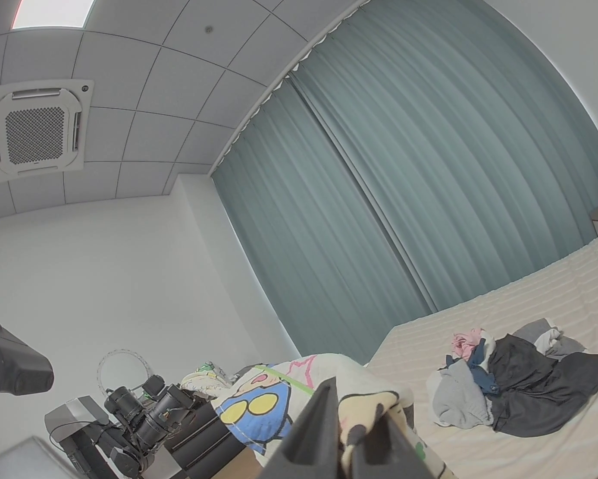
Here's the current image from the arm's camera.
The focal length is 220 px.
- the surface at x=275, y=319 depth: 247.7 centimetres.
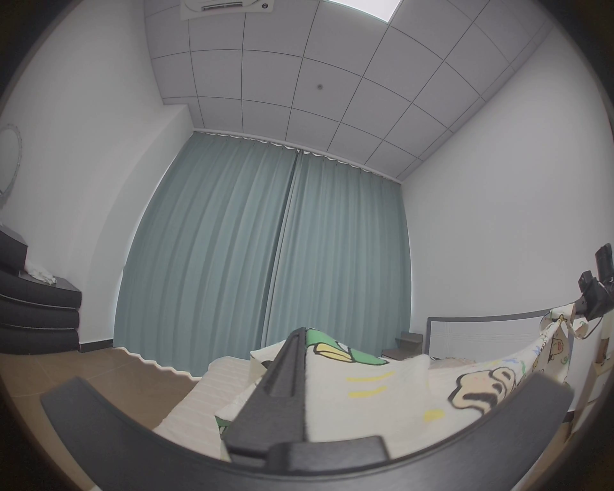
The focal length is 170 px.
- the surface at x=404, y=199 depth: 232.4 centimetres.
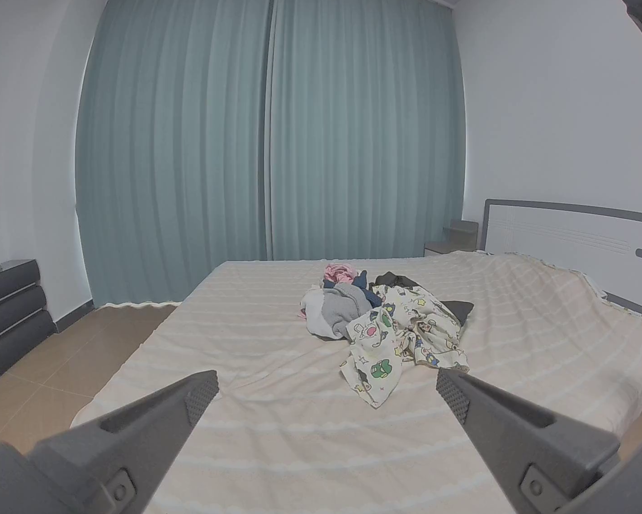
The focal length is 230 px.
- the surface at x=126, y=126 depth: 131.8 centimetres.
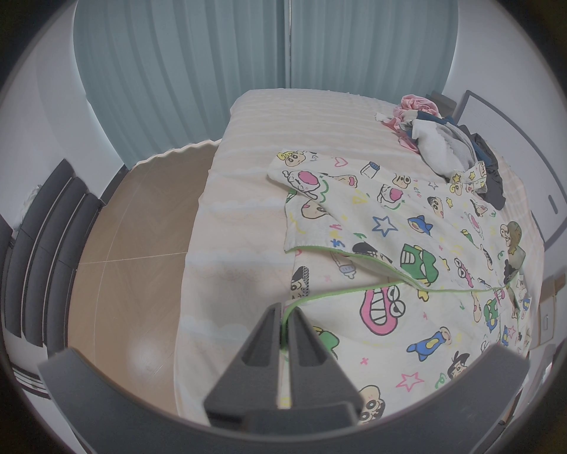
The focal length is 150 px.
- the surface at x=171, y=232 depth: 69.0 centimetres.
